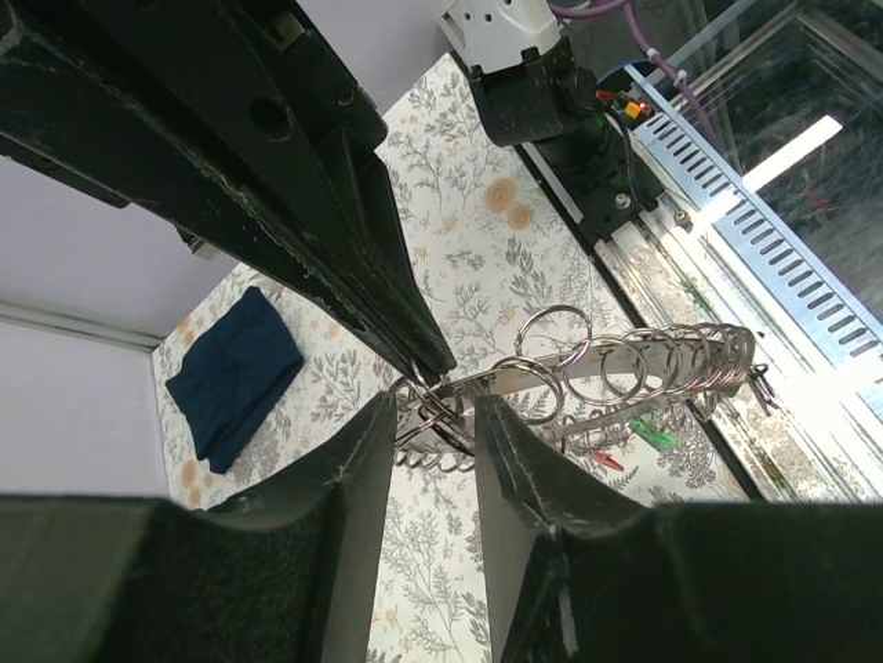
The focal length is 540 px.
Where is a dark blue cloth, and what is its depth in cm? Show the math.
Pixel: (240, 366)
Edges: (192, 431), (278, 316)
Size in the image = sqrt((278 - 192)^2 + (431 - 316)^2) = 144 px
True size: about 20.9 cm
Depth = focal length * true size / size in the image = 540 * 20.9 / 144 = 78.4 cm
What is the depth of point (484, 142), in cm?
61.3
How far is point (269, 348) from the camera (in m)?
0.711
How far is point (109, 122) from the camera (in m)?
0.108
